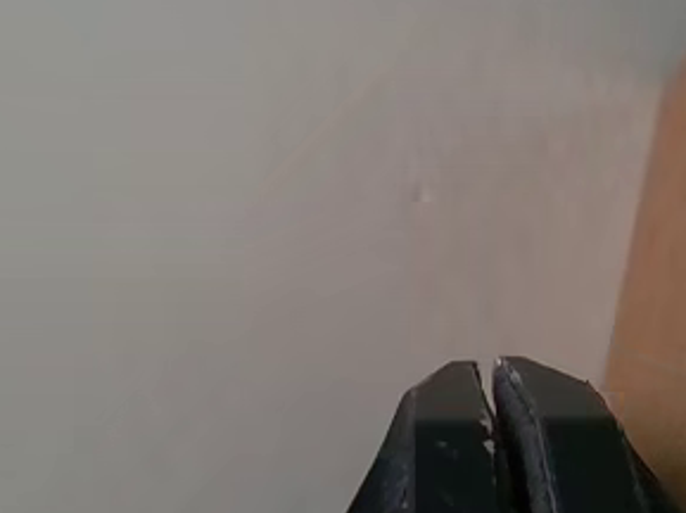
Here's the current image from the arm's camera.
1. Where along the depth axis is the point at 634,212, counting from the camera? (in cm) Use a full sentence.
Relative to the camera, the point at 634,212 sits at a depth of 13.1 cm.
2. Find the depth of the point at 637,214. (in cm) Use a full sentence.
Measured from the camera, the point at 637,214 is 13.1 cm away.
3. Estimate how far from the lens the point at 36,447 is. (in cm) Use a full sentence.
In this image, the depth of the point at 36,447 is roughly 10.0 cm.
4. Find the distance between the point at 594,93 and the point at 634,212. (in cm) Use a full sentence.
In the real scene, the point at 594,93 and the point at 634,212 are separated by 2.1 cm, point to point.
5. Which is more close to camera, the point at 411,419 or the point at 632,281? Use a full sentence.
Between the point at 632,281 and the point at 411,419, the nearer to the camera turns out to be the point at 411,419.
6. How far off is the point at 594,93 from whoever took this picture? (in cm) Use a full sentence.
Along the camera's viewing axis, the point at 594,93 is 14.0 cm out.
